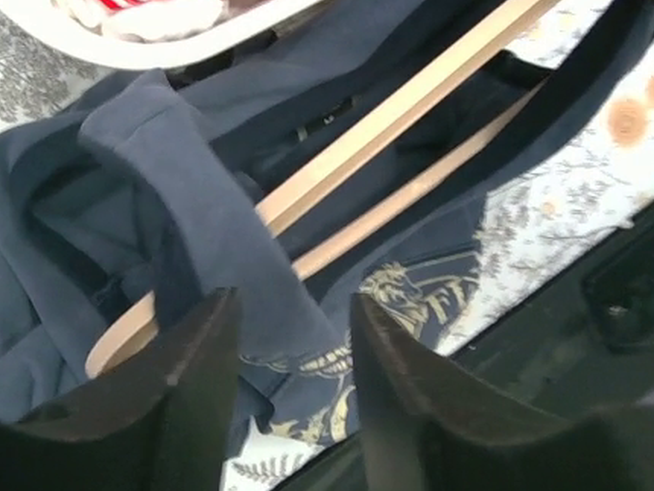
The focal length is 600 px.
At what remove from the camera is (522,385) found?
44.0 centimetres

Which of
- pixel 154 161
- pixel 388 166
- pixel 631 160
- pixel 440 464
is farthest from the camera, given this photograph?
pixel 631 160

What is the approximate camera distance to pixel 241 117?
10.71 inches

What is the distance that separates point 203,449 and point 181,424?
2.1 centimetres

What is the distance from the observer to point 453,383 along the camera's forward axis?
89mm

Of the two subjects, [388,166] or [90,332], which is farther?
[388,166]

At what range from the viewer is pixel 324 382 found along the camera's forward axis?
30.9 centimetres

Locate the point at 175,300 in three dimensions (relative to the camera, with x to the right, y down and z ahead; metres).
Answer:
(-0.040, 0.014, 0.156)

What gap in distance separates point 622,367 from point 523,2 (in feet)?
1.241

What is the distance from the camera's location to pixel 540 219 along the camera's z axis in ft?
1.418

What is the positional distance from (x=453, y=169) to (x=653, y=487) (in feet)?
0.762

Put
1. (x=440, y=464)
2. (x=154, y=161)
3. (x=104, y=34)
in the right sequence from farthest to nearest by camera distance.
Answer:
1. (x=104, y=34)
2. (x=154, y=161)
3. (x=440, y=464)

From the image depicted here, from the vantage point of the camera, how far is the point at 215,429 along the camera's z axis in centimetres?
12.3

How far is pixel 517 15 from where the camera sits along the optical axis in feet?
0.578

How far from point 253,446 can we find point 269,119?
0.666 ft

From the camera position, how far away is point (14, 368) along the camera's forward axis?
280 millimetres

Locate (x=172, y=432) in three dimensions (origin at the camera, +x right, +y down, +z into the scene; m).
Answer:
(-0.022, 0.027, 0.085)

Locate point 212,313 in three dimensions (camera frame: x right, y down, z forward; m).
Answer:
(-0.024, 0.014, 0.123)

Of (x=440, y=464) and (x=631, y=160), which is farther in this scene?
(x=631, y=160)

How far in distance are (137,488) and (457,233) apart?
0.974ft

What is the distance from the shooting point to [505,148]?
0.252 meters

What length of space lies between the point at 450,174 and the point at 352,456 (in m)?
0.219
